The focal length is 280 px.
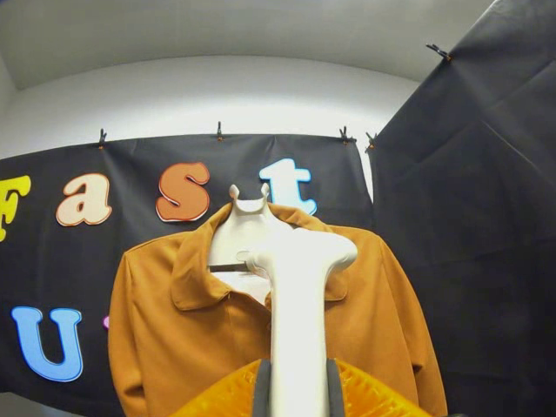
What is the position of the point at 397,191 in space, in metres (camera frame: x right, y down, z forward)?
(0.474, -0.088, 1.071)

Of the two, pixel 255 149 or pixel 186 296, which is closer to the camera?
pixel 186 296

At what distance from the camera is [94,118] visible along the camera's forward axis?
46.07 inches

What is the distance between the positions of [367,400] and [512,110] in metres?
0.772

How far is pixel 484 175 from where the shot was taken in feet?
1.995

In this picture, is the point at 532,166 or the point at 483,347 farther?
the point at 483,347

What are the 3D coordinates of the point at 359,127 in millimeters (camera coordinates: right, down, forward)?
(443, -526, 1486)

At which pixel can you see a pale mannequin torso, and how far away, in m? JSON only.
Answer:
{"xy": [242, 238], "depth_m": 0.398}

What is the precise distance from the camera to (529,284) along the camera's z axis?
431 millimetres

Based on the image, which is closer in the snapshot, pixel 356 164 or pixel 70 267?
pixel 70 267

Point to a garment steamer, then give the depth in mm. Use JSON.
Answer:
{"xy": [299, 320], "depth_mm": 131}

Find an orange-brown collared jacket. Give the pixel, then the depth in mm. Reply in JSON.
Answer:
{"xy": [182, 330], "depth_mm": 307}

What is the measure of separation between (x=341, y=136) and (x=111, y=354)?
138.8cm

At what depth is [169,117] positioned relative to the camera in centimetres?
125.3

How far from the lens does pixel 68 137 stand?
1.077 meters

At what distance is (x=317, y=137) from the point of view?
4.407ft

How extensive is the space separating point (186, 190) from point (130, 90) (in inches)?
35.95

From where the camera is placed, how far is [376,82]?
73.46 inches

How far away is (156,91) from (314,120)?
0.887 m

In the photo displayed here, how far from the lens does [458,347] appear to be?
588mm
